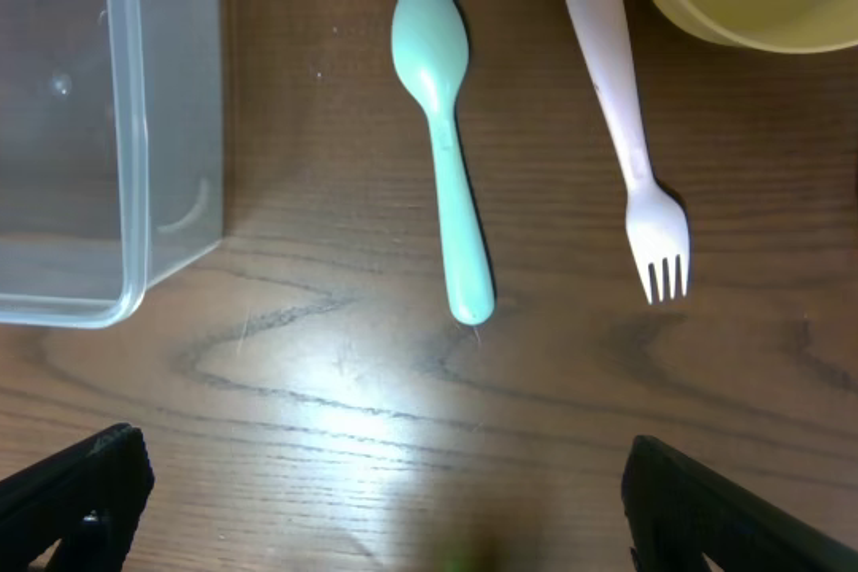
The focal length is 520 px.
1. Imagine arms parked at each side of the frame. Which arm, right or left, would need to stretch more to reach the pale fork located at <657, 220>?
left
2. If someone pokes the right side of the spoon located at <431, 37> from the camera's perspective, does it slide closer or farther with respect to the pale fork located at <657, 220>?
farther
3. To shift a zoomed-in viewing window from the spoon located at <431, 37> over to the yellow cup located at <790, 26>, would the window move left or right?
right
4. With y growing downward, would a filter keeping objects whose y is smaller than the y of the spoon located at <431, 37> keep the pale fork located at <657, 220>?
no
